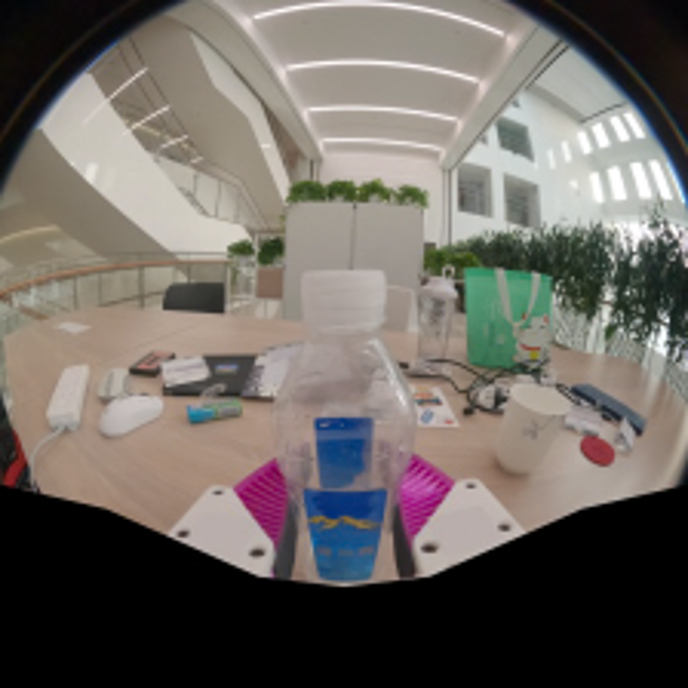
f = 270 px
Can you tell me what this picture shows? A gripper is at a clear plastic bottle on a wooden table scattered with everyday items, in a bright, modern building with plants and curved ceiling lights.
Compute the depth of the dark chair at (195, 299) in camera coordinates. 1.43 m
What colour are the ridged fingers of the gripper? The ridged fingers are bright magenta.
Measure the dark chair at (195, 299) to the green gift bag at (508, 308), straight line. 1.58 m
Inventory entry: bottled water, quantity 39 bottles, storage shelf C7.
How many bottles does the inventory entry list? 39 bottles
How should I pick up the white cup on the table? Grip it gently around its sides and keep it upright in case there is something inside.
